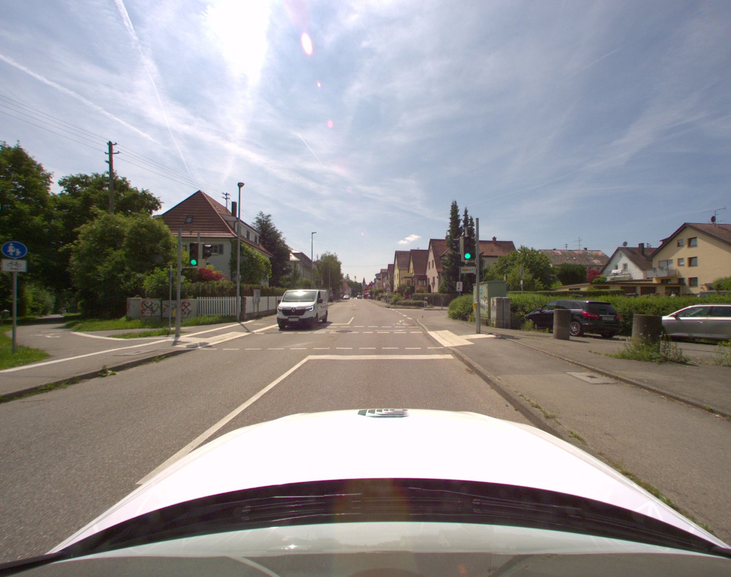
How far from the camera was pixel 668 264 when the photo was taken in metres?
42.4

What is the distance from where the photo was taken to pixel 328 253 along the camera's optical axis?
7389 cm

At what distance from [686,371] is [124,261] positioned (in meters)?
27.9

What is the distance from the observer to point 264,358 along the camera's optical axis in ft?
26.7

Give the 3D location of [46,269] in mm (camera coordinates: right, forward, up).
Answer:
(-30457, 30616, 1731)

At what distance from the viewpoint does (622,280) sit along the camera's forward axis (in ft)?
154

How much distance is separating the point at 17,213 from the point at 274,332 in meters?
27.4

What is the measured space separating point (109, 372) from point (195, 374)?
69.1 inches

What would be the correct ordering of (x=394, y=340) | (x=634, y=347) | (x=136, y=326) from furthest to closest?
(x=136, y=326)
(x=394, y=340)
(x=634, y=347)

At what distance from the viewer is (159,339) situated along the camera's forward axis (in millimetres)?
12305

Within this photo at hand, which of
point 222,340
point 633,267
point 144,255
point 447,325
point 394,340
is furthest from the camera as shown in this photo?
point 633,267

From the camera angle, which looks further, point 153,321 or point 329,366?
point 153,321

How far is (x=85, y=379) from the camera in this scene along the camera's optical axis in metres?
6.08

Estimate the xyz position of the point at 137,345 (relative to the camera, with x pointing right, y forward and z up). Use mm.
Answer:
(-7525, 10435, -1869)

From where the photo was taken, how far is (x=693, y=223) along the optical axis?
129 feet

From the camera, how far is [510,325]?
1349 cm

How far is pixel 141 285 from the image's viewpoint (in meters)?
20.8

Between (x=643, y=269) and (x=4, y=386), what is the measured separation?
2787 inches

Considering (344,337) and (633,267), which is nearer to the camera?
(344,337)

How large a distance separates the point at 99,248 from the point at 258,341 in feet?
64.7

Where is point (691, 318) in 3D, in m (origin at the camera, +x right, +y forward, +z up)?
(12.04, 10.67, -1.10)

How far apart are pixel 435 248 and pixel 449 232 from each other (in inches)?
507

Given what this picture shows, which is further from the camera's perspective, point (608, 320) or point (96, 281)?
point (96, 281)
